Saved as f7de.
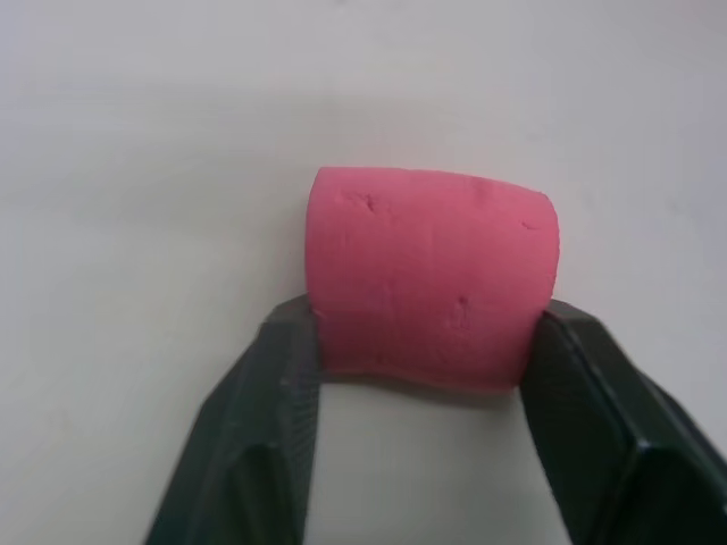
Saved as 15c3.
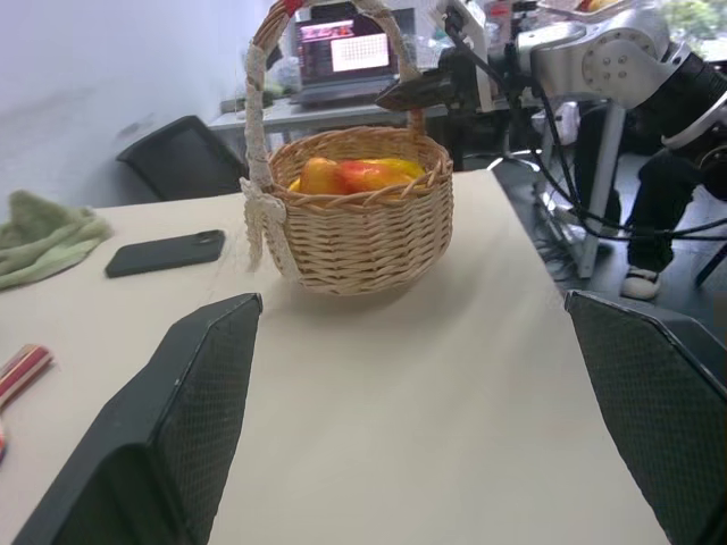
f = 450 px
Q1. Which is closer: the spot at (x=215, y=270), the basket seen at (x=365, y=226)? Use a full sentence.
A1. The nearer to the camera, of the spot at (x=215, y=270) and the basket seen at (x=365, y=226), is the basket seen at (x=365, y=226).

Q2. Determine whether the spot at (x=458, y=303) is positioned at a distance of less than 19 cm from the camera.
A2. no

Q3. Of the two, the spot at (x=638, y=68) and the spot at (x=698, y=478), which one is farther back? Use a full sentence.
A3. Of the spot at (x=638, y=68) and the spot at (x=698, y=478), the one sitting further away is the spot at (x=638, y=68).

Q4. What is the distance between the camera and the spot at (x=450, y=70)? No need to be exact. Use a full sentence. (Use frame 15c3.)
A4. The spot at (x=450, y=70) is at a depth of 40 cm.

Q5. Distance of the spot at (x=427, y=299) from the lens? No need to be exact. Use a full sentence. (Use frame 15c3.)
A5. From where the picture was taken, the spot at (x=427, y=299) is about 46 cm away.

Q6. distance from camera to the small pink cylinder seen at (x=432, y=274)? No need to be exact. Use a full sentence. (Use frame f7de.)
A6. The depth at the small pink cylinder seen at (x=432, y=274) is 8 cm.

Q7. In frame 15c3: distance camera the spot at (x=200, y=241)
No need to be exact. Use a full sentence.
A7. From the look of it, the spot at (x=200, y=241) is 65 cm from the camera.

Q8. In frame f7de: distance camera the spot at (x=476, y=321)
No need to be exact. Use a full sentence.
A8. Measured from the camera, the spot at (x=476, y=321) is 8 cm away.

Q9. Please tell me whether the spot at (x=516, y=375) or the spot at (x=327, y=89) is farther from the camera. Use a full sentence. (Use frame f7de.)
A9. As for the spot at (x=516, y=375) and the spot at (x=327, y=89), the farther away is the spot at (x=327, y=89).

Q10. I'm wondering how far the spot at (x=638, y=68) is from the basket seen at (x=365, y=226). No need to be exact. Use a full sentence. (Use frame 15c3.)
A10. The distance from the basket seen at (x=365, y=226) to the spot at (x=638, y=68) is 25 cm.

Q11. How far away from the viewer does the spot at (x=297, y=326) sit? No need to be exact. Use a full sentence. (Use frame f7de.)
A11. The spot at (x=297, y=326) sits 8 cm from the camera.

